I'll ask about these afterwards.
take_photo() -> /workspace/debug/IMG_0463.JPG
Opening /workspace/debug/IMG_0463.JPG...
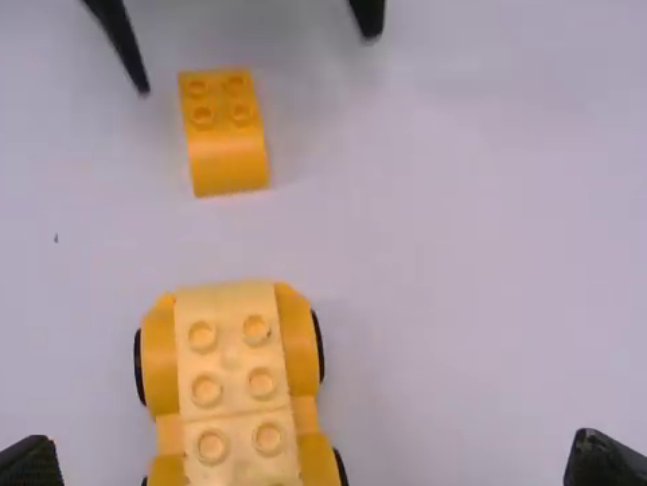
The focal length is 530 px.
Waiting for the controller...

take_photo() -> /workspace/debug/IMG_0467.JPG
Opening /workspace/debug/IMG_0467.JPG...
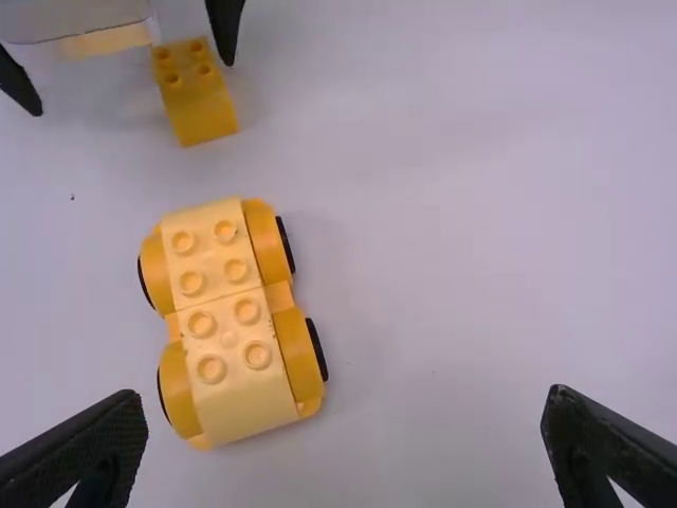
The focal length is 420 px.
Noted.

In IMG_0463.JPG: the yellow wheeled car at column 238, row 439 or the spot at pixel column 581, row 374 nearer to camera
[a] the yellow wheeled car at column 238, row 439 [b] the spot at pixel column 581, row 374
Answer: a
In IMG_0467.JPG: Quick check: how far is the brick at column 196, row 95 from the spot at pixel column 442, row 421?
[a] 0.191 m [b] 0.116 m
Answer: a
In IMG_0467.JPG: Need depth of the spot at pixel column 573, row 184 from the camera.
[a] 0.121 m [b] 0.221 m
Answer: b
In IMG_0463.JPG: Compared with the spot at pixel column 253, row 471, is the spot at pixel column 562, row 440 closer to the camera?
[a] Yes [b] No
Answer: b
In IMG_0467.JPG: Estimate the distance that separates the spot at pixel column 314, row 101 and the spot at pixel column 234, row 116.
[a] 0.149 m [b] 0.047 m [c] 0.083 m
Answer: b
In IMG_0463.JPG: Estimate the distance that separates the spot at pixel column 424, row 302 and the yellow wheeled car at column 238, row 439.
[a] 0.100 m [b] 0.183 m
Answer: a
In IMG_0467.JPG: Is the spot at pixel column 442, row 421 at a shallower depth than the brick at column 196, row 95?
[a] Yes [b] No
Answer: a
